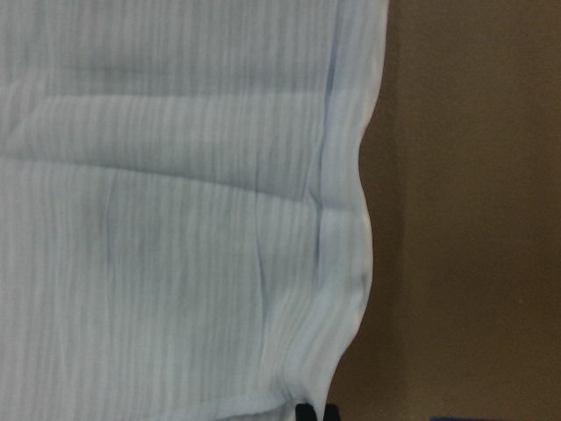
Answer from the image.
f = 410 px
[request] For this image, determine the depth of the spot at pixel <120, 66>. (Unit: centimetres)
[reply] 15.7 centimetres.
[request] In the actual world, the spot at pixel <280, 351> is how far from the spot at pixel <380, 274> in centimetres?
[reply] 5.0 centimetres.
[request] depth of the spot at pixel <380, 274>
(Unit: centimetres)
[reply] 16.2 centimetres.
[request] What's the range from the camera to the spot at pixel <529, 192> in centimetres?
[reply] 16.0 centimetres.
